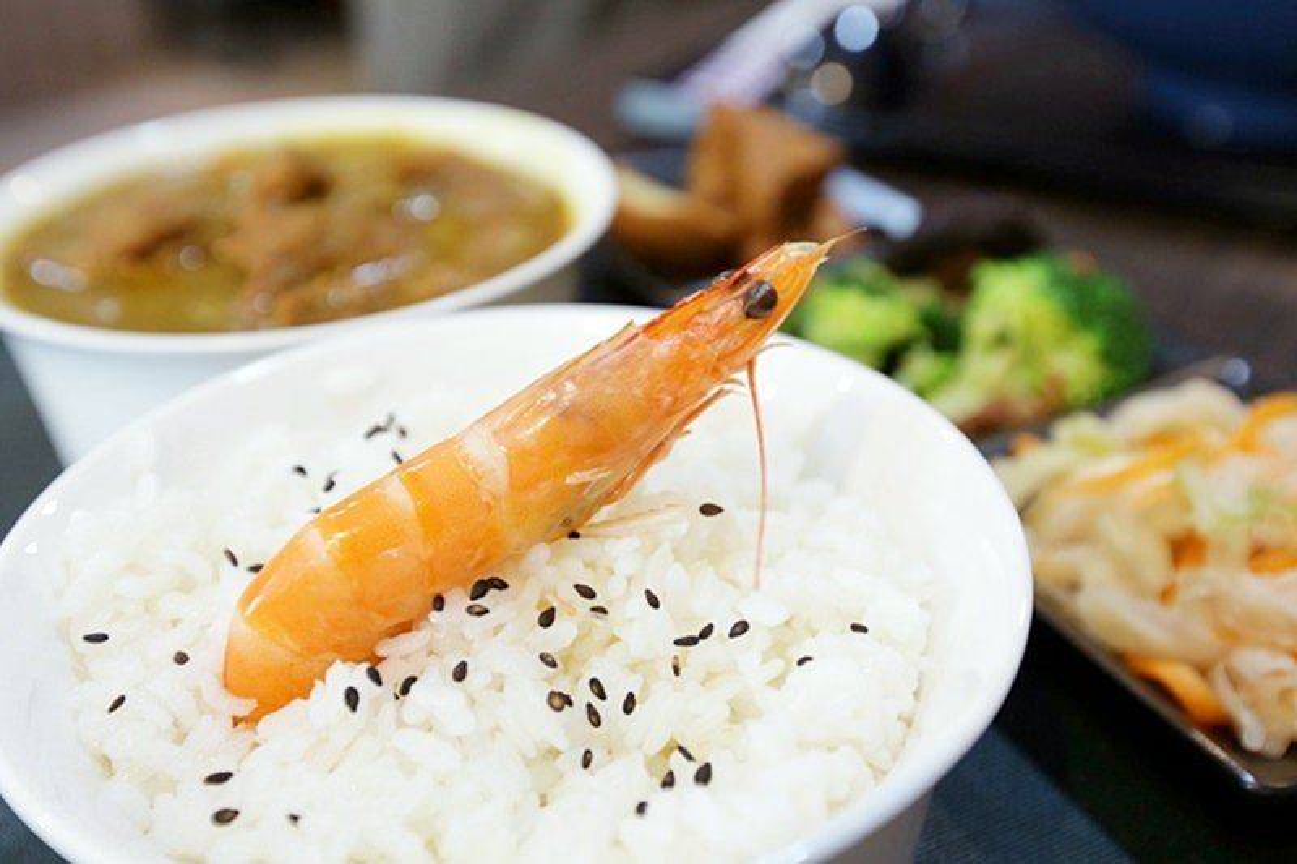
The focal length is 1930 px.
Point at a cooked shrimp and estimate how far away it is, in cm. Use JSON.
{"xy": [501, 480], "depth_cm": 23.2}
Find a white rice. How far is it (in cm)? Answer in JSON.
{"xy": [501, 717], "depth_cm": 22.2}
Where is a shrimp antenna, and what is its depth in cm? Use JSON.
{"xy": [762, 470], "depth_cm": 24.6}
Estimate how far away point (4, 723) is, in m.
0.215
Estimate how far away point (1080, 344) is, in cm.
35.4
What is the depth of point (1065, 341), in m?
0.357
